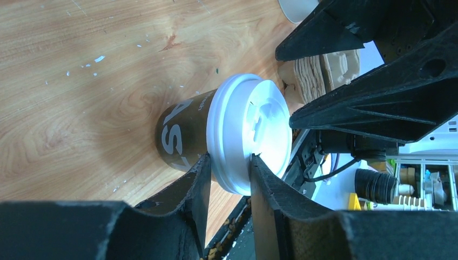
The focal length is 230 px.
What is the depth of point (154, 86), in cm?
21.8
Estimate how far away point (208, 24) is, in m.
0.275
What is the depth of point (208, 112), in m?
0.156
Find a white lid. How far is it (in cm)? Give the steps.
Location: (248, 129)
Opposite edges: (249, 74), (249, 195)
Apparent span = 195 - 74 = 121 px
Actual span ~ 8.2 cm
Distance from the camera = focal length * actual span / apparent span = 230 * 8.2 / 121 = 15.6 cm
